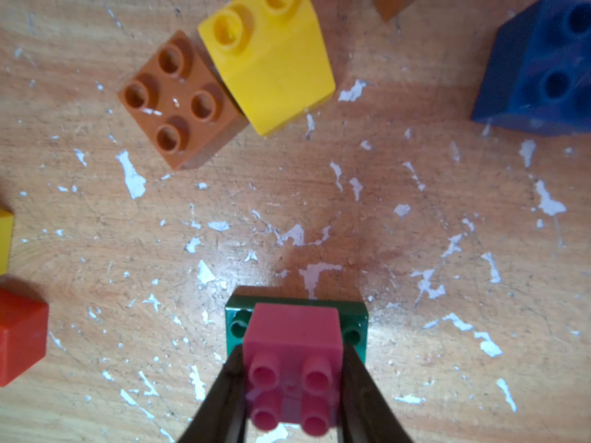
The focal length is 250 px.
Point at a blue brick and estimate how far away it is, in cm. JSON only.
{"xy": [555, 88], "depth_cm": 7.9}
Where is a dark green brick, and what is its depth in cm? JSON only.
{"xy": [239, 306], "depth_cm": 11.0}
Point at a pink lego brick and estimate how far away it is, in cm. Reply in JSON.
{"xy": [294, 336], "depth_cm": 7.4}
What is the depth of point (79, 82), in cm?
10.7
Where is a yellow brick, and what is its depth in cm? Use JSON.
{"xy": [262, 37], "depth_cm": 7.3}
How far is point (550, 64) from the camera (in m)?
0.08
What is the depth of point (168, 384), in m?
0.14
